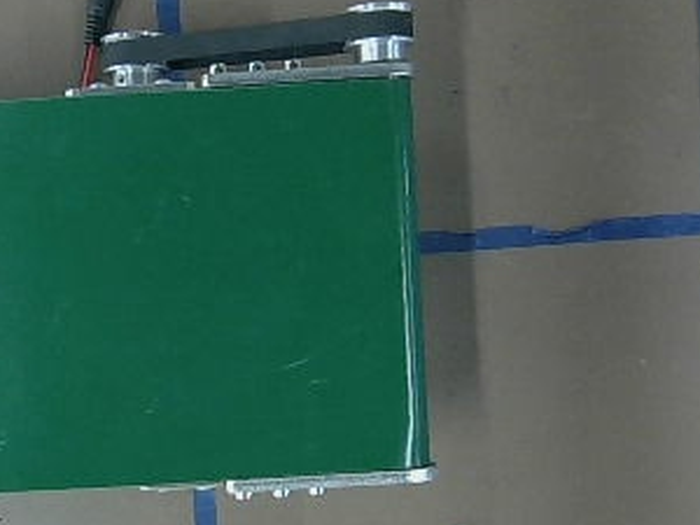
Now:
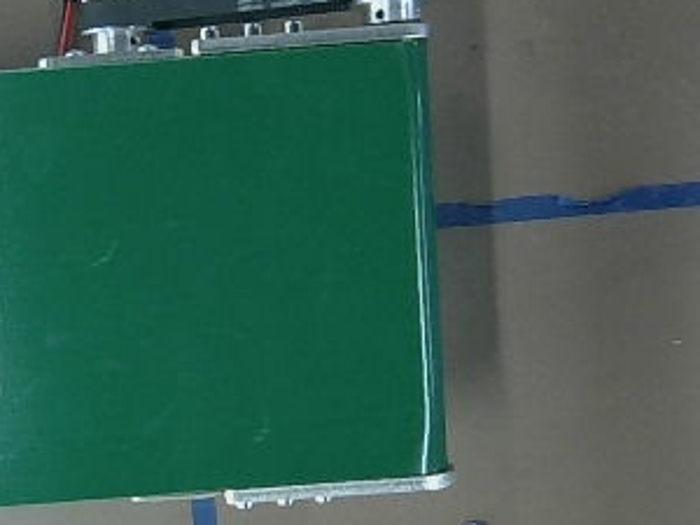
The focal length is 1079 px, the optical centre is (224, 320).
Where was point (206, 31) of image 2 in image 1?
[215, 67]
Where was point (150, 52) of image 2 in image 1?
[164, 85]
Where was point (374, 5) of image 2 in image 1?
[364, 46]
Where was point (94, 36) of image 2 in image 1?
[114, 72]
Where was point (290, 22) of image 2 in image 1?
[289, 61]
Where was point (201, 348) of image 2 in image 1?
[206, 350]
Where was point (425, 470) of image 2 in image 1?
[410, 463]
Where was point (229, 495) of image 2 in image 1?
[229, 485]
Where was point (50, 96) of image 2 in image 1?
[70, 122]
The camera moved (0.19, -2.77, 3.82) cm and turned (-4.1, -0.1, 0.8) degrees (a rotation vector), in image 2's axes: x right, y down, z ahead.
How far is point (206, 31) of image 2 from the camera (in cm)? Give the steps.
Match in image 1: (215, 67)
Lens distortion: small
With the camera's turn undone = (215, 67) rotated by (4.1, 0.1, -0.8) degrees = (213, -16)
Parallax in y = -16 - 31 = -47 px
Pixels from centre = -16 - 320 = -336 px
Depth = (focal length * move down - pixels from centre * move ahead) / parallax = (1079 * (-2.77) - (-336) * 3.82) / (-47) = (-2988.83 - (-1283.52)) / (-47) = -1705.31 / (-47) = 36.3 cm
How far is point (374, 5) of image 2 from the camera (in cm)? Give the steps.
Match in image 1: (364, 46)
Lens distortion: small
With the camera's turn undone = (364, 46) rotated by (4.1, 0.1, -0.8) degrees = (364, -40)
Parallax in y = -40 - 5 = -45 px
Pixels from centre = -40 - 320 = -360 px
Depth = (focal length * move down - pixels from centre * move ahead) / parallax = (1079 * (-2.77) - (-360) * 3.82) / (-45) = (-2988.83 - (-1375.2)) / (-45) = -1613.63 / (-45) = 35.9 cm
